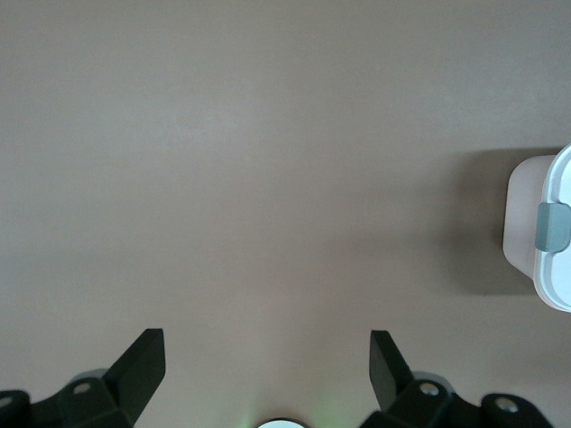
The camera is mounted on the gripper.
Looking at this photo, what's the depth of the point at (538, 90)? roughly 565 mm
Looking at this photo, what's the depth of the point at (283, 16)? roughly 567 mm
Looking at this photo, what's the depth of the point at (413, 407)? roughly 95 mm
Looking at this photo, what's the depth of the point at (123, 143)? roughly 621 mm
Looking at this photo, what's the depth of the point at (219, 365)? roughly 692 mm
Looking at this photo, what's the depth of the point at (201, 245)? roughly 648 mm
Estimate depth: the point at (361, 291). roughly 647 mm
